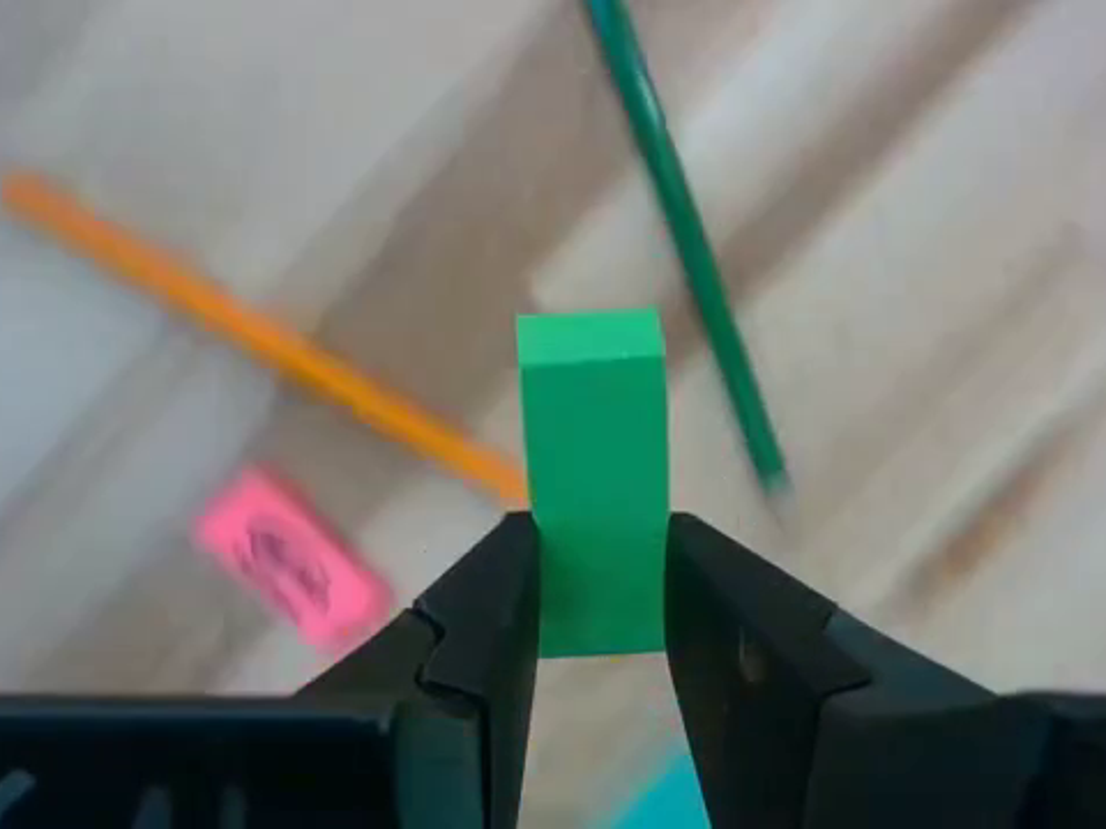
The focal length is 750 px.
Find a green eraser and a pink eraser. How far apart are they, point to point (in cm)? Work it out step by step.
Green eraser: at (591, 355), depth ≈ 9.4 cm
Pink eraser: at (263, 530), depth ≈ 18.2 cm
Gap across the image ≈ 8.2 cm
Depth gap = 18.2 − 9.4 = 8.8 cm
Distance = √(gap across the image² + depth gap²) = √(8.2² + 8.8²) = 12.0 cm
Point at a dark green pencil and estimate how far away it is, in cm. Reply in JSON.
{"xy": [708, 291], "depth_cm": 18.5}
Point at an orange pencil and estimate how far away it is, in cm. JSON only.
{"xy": [38, 203], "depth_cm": 16.4}
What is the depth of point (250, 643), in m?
0.191
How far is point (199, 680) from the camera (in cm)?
19.1
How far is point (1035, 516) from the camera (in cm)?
21.3
